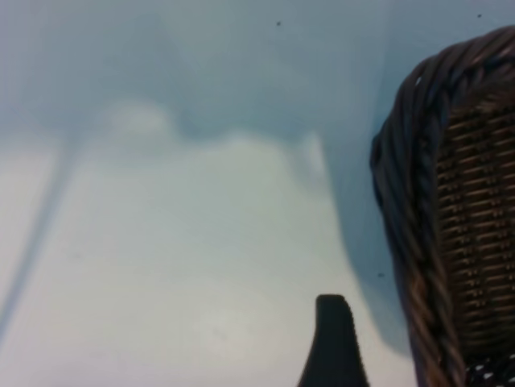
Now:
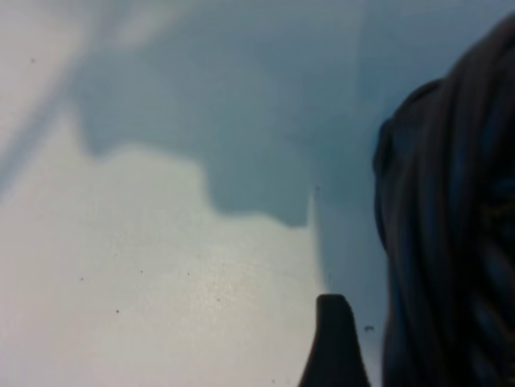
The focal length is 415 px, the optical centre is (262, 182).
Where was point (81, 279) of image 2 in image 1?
[196, 235]
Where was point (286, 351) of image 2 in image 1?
[333, 282]
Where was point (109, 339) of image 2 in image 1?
[214, 278]
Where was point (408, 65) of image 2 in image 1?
[396, 86]
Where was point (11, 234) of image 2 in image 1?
[153, 206]
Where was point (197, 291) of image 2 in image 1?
[272, 241]
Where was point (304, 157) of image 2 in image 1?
[337, 146]
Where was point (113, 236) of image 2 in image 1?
[217, 204]
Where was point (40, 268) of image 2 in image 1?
[170, 229]
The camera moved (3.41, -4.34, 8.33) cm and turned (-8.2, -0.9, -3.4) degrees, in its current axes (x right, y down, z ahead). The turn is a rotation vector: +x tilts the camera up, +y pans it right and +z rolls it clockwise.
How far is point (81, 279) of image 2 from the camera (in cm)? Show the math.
Same point in image 1: (196, 235)
Lens distortion: small
With the camera's turn undone = (196, 235) rotated by (8.2, 0.9, 3.4) degrees = (202, 172)
Parallax in x = 202 - 81 = 121 px
Pixels from centre = 202 - 262 = -60 px
Depth = (focal length × move right - pixels from centre × move ahead) / parallax = (415 × 3.41 - (-60) × 8.33) / 121 = (1415.15 - (-499.8)) / 121 = 1914.95 / 121 = 15.8 cm
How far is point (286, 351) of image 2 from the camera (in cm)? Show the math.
Same point in image 1: (333, 282)
Lens distortion: small
With the camera's turn undone = (333, 282) rotated by (8.2, 0.9, 3.4) degrees = (334, 225)
Parallax in y = 225 - 351 = -126 px
Pixels from centre = 225 - 182 = 43 px
Depth = (focal length × move down - pixels from centre × move ahead) / parallax = (415 × (-4.34) - 43 × 8.33) / (-126) = (-1801.1 - 358.19) / (-126) = -2159.29 / (-126) = 17.1 cm
